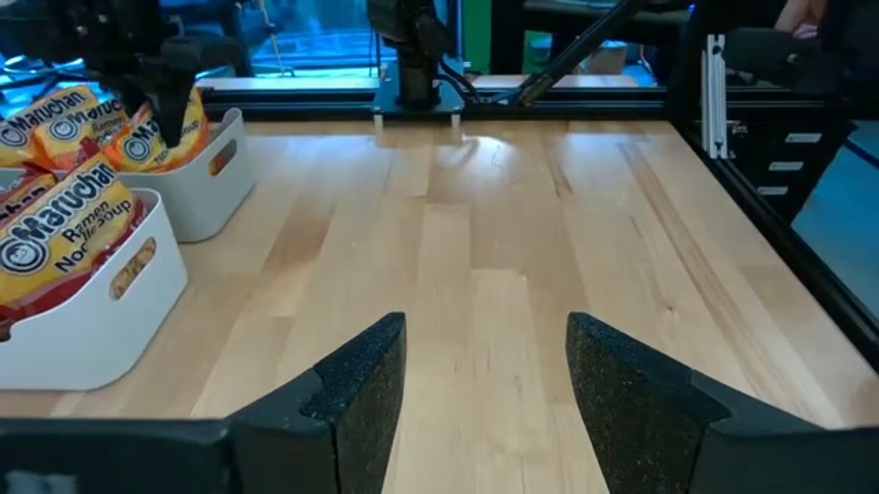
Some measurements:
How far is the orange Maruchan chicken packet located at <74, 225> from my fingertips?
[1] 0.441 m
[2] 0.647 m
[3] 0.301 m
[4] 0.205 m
[3] 0.301 m
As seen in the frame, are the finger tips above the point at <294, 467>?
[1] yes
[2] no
[1] yes
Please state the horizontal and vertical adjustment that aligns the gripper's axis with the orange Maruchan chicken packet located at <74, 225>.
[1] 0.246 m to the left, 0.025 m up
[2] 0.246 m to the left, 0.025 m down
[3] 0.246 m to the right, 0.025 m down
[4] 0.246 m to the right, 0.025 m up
[2] 0.246 m to the left, 0.025 m down
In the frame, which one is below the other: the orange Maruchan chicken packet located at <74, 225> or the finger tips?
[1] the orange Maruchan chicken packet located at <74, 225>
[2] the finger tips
[2] the finger tips
